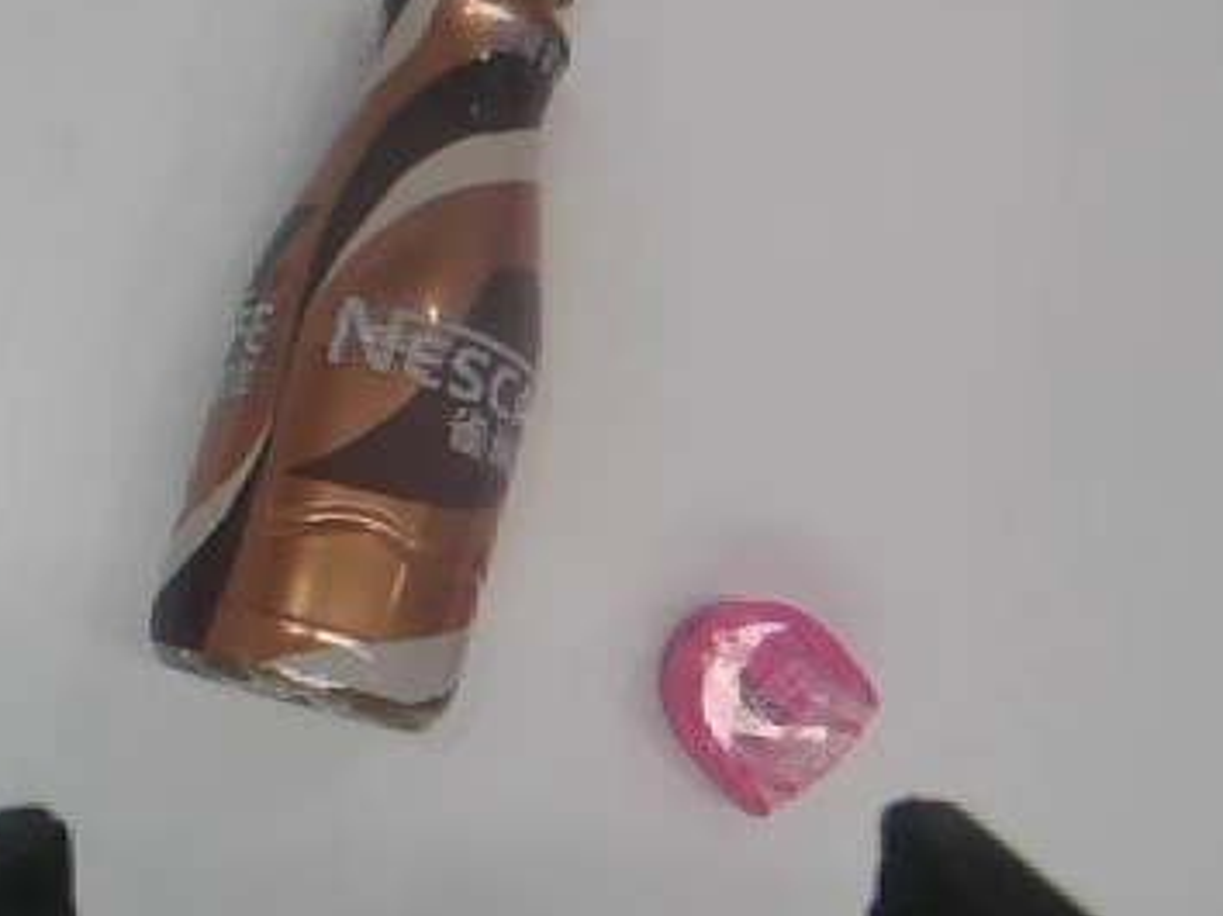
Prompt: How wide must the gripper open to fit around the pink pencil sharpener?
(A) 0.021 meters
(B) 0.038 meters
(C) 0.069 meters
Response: (B) 0.038 meters

